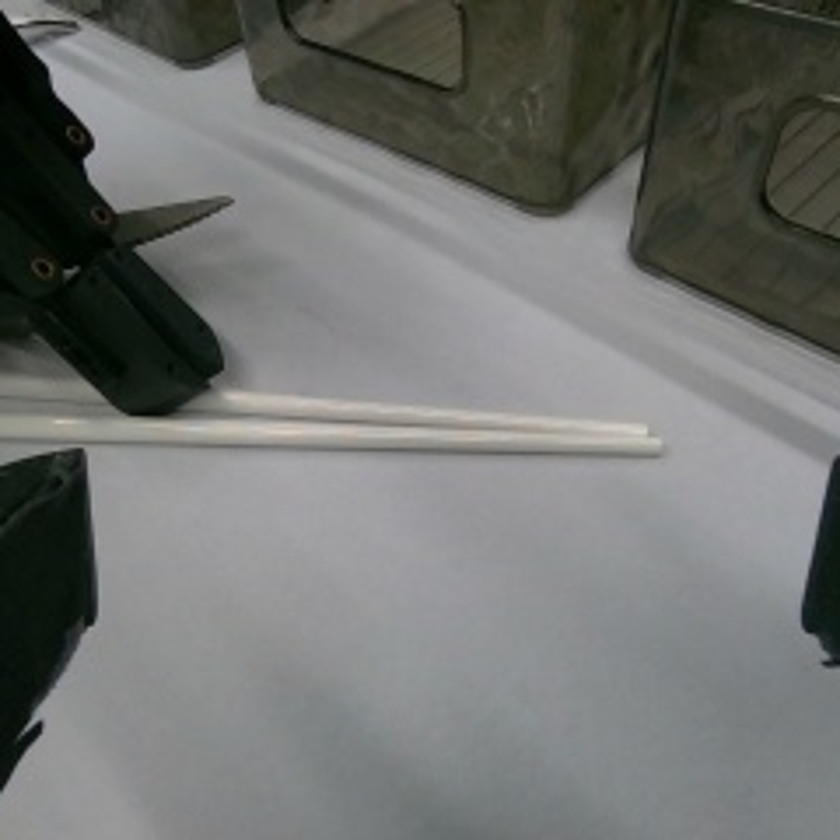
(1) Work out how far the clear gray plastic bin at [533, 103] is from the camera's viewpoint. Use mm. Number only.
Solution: 214
